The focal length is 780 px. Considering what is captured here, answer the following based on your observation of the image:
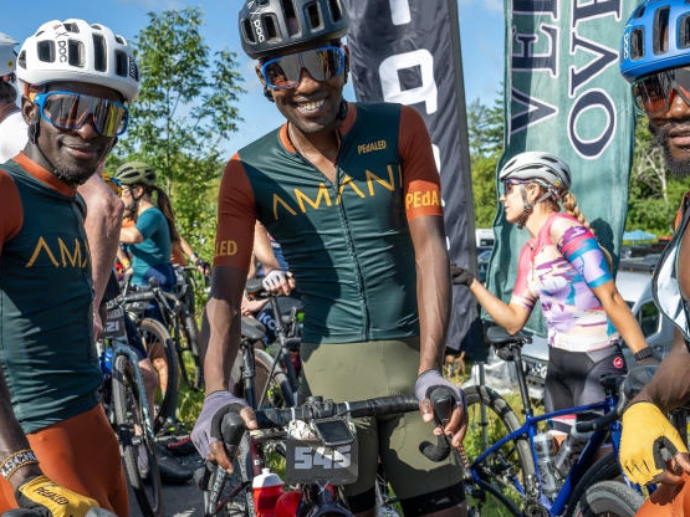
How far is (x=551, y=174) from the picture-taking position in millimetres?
5058

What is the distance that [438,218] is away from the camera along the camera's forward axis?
2913mm

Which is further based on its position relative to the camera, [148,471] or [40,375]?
[148,471]

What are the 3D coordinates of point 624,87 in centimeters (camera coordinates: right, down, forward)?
(259, -158, 718)

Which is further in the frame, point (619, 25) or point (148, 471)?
point (619, 25)

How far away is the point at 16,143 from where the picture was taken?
3437 mm

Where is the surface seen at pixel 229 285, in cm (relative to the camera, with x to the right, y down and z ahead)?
(-42, 10, 289)

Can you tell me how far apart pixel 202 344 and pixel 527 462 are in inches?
108

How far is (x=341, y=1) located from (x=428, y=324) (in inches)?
49.4

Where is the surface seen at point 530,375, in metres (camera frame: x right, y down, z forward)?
(2.07, 1.31, 8.65)

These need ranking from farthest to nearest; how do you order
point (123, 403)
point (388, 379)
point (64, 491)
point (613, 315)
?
point (123, 403) → point (613, 315) → point (388, 379) → point (64, 491)

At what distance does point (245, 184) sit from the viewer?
9.76 ft

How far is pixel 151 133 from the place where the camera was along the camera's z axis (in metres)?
11.2

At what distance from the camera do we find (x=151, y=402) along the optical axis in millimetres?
5934

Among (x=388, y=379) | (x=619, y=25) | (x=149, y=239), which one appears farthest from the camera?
(x=149, y=239)

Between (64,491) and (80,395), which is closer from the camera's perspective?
(64,491)

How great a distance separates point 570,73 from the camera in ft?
24.9

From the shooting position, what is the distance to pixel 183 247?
9.52 meters

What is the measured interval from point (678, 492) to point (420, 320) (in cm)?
106

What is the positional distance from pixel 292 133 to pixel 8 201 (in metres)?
1.09

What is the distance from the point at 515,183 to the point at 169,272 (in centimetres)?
462

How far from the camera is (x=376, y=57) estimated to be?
25.8ft

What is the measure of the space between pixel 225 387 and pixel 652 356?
97.2 inches
